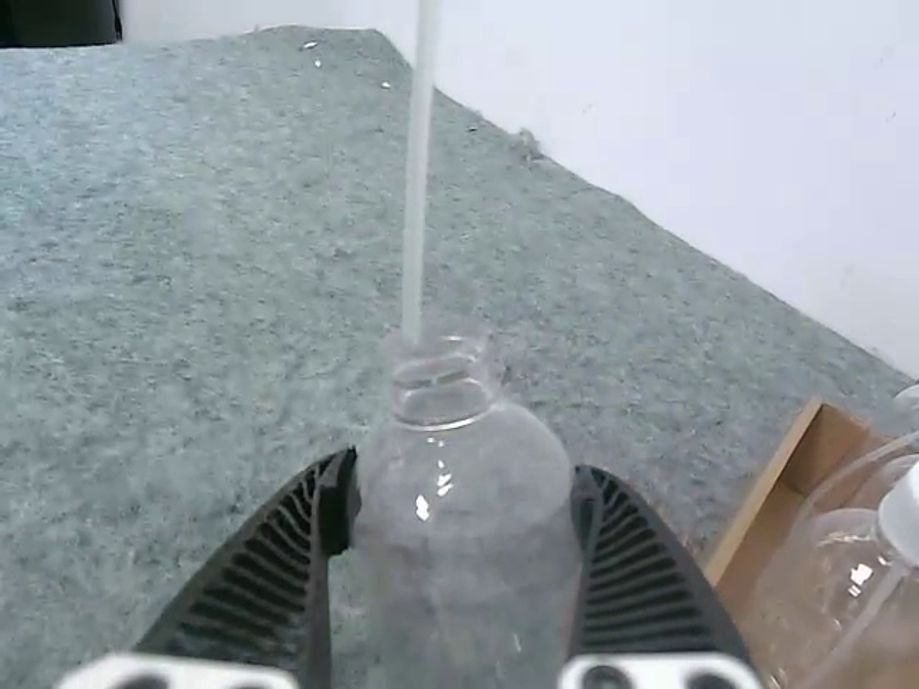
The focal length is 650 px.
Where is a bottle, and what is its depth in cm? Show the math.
Location: (467, 546)
Edges: (361, 507), (569, 507)
Size in the image = 569 - 361 = 208 px
Real size: about 4.0 cm
Depth = focal length * real size / size in the image = 650 * 4.0 / 208 = 12.5 cm
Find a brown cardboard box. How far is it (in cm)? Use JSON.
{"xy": [824, 438], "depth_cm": 27.9}
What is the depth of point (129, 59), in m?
0.473
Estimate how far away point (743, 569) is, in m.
0.258
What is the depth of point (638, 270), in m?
0.411
